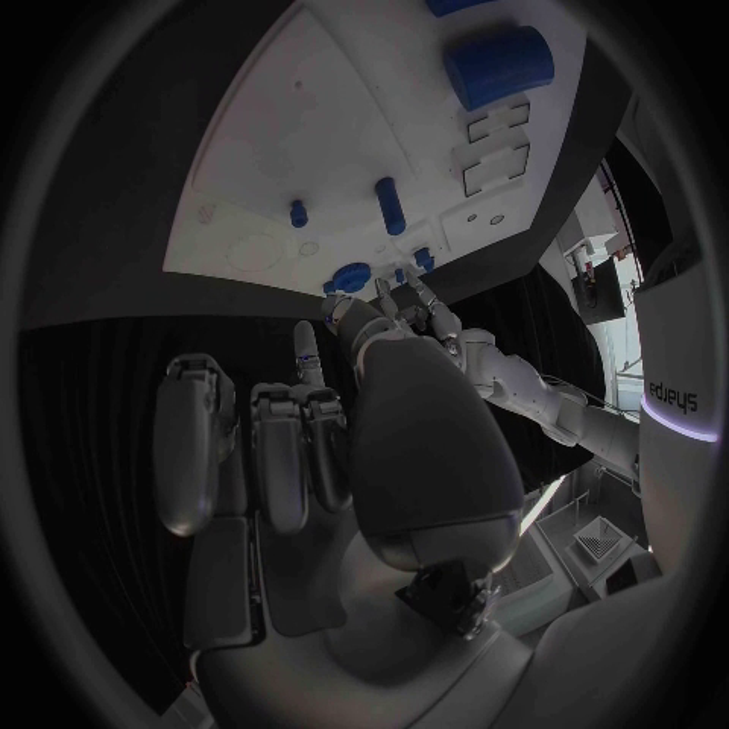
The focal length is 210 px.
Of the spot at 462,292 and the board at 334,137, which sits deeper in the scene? The spot at 462,292
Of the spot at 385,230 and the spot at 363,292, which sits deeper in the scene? The spot at 363,292
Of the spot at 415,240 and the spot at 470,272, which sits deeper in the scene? The spot at 470,272
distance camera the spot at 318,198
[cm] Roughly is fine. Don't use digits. Fourteen centimetres
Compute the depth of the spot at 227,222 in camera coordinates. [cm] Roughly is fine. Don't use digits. Fourteen centimetres
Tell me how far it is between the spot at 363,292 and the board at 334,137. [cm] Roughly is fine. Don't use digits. Thirty centimetres
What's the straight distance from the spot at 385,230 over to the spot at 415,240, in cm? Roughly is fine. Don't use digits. Six centimetres
